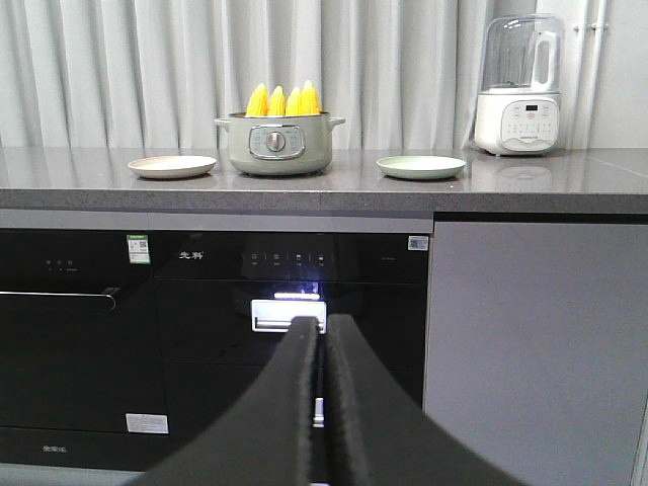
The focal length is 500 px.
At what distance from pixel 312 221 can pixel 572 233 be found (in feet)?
1.666

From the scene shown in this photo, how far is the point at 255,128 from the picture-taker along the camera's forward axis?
108.5 cm

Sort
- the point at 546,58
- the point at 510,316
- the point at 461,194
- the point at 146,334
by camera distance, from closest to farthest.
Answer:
the point at 461,194
the point at 510,316
the point at 146,334
the point at 546,58

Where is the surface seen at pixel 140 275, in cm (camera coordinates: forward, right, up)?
(110.0, -40.3, -10.4)

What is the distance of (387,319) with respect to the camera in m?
1.082

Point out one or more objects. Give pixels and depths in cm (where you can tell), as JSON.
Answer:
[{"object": "light green plate", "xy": [421, 167]}, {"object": "cream plate", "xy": [173, 167]}, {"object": "white blender", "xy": [518, 87], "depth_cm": 138.4}, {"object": "pale green pot", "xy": [278, 142], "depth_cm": 107.3}]

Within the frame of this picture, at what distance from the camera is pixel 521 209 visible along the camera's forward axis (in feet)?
3.192

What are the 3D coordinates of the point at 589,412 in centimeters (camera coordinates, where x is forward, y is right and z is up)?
(109.9, 57.1, -39.9)

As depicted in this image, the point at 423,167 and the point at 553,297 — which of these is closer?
the point at 553,297

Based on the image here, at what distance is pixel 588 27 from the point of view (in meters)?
1.449

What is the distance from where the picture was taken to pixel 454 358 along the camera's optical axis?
1.091 metres

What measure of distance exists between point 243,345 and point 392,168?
0.513 meters

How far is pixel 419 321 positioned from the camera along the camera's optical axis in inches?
42.33

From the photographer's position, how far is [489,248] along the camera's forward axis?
1010 mm

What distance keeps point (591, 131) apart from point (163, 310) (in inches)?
52.00

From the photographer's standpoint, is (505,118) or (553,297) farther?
(505,118)

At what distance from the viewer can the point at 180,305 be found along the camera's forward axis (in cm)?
111.2

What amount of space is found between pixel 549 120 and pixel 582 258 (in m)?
0.487
